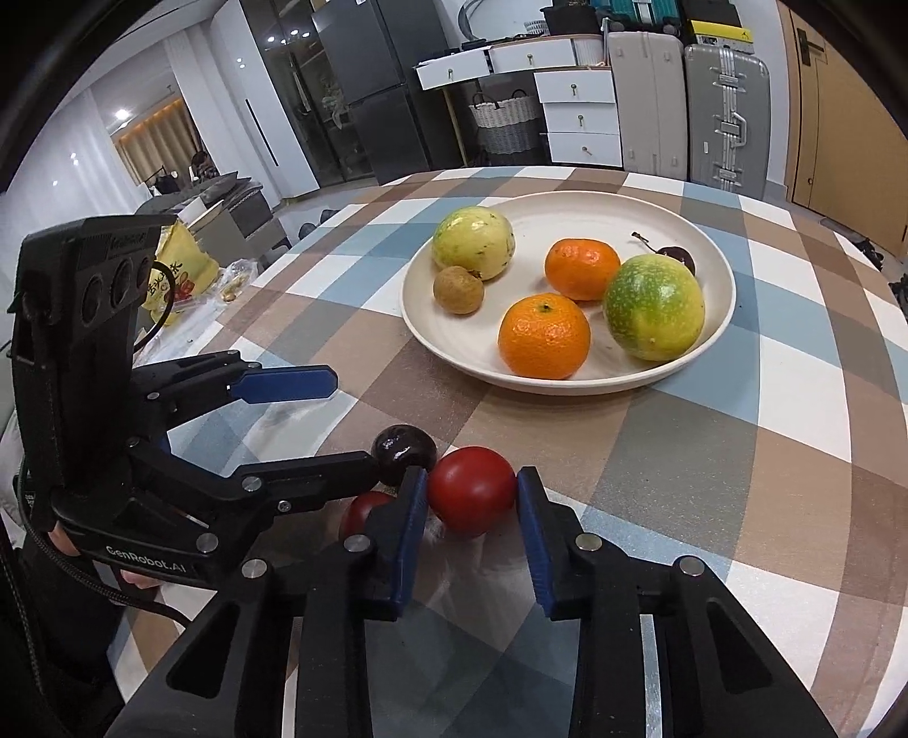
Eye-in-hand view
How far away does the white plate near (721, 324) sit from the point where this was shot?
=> I'd say 0.137 meters.
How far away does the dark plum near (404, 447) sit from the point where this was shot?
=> I'd say 0.148 meters.
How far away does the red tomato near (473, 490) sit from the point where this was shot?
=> I'd say 0.115 meters.
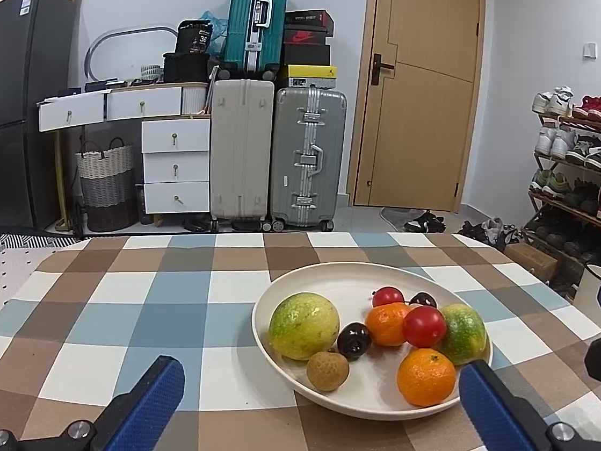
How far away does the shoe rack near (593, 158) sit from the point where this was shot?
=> I'd say 1.179 meters.
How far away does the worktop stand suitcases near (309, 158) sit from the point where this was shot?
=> I'd say 1.782 meters.
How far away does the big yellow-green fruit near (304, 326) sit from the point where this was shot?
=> I'd say 0.257 meters.
